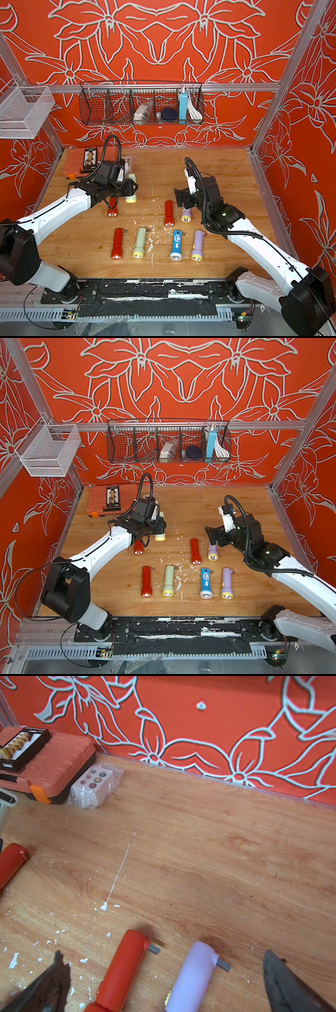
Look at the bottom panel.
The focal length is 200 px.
Input: Left or right: where is the red flashlight at pixel (x=4, y=871) relative to the jaws?
Output: left
Input: Left or right: where is the white button box at pixel (x=95, y=785) relative to the jaws?
Output: left
Input: Would moving the gripper 580 mm in its pointing direction leave it still before the red flashlight at pixel (x=4, y=871)? (Y/N)
Output: N.
Input: Up or down from the gripper's aim in the wrist cam: how far to the white button box at pixel (x=95, y=785), in mm? Count down as positive.
Output: -12
Input: Along the approach direction, how far is the white button box at pixel (x=95, y=785) past the fingertips, in mm?
Output: 406
